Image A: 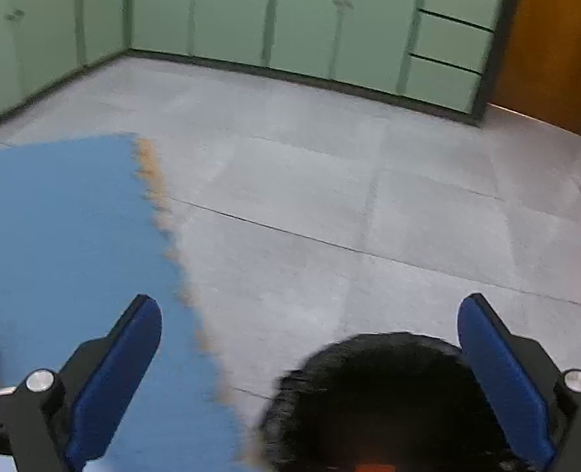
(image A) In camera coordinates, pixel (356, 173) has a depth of 139 centimetres.
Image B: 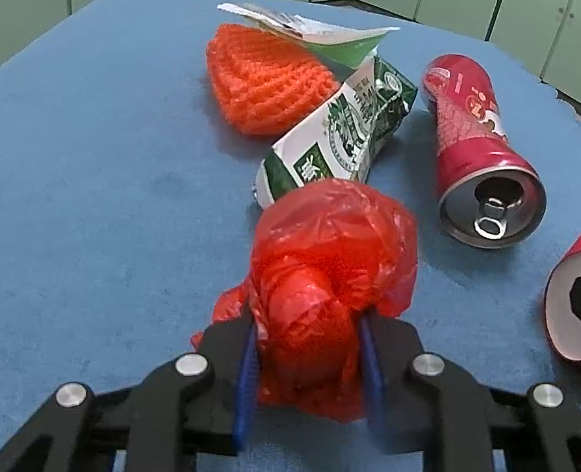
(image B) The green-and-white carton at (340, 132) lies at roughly 20 centimetres from the camera.
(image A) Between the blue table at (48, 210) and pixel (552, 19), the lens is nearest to the blue table at (48, 210).
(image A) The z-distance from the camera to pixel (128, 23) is 204 centimetres.
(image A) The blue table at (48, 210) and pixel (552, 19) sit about 263 centimetres from each other.
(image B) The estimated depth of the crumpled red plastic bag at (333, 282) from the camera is 9 centimetres.
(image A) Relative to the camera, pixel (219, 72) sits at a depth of 206 centimetres.
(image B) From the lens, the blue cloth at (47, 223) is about 17 centimetres away.
